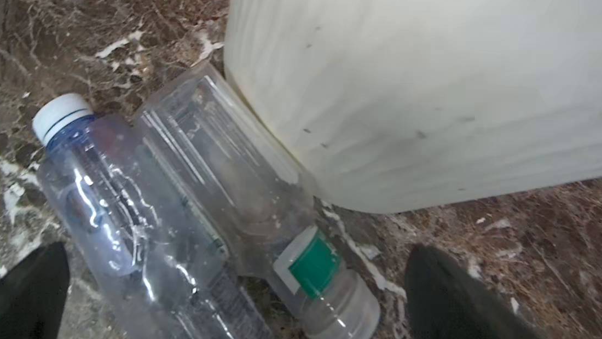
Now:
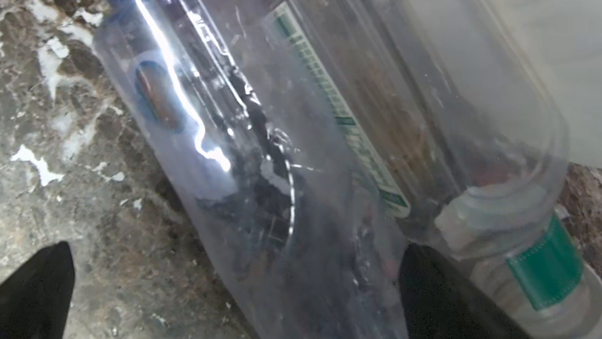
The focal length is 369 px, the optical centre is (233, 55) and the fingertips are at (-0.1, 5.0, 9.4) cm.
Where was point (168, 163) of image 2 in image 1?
[88, 255]
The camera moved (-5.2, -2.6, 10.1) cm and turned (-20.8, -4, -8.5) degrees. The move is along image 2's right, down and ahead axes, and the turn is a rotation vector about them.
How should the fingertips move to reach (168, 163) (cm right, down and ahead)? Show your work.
In image 1: (88, 255)
Lens distortion: small, but non-square pixels can throw off triangulation
Depth: about 10.9 cm
Right of the camera: about -1.9 cm
Down from the camera: about 3.0 cm
From the fingertips = (right, down, depth) - fingertips = (-1.9, 3.0, 10.9) - (-0.1, 5.0, 9.4) = (-1.8, -2.0, 1.5) cm
Between the fingers? no
